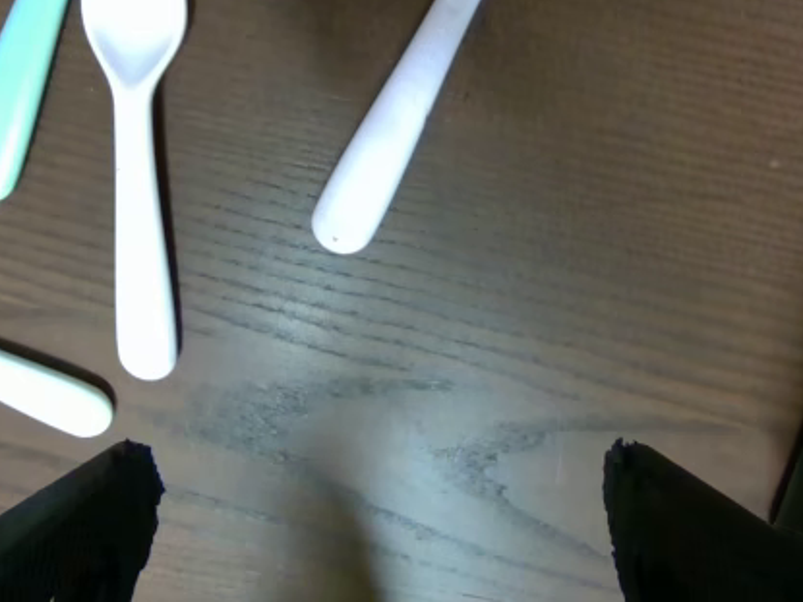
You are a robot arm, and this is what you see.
When adding a border on one side to centre the white handle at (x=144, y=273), which side gets the border, right or left?
Answer: left
To move the white handle farther from the middle of the picture, which way would it have to go, right or left?
Answer: left
